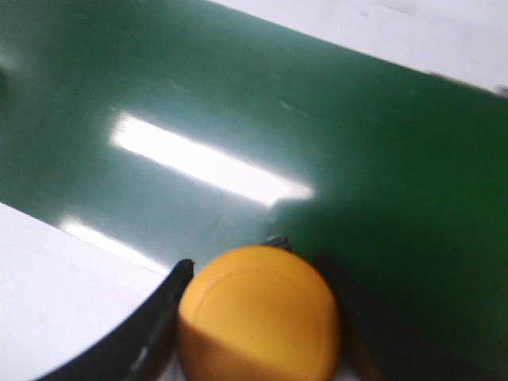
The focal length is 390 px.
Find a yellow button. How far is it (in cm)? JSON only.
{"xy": [258, 313], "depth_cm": 8.1}
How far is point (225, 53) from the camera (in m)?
0.212
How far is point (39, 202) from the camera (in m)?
0.221
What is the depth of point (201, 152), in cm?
21.0
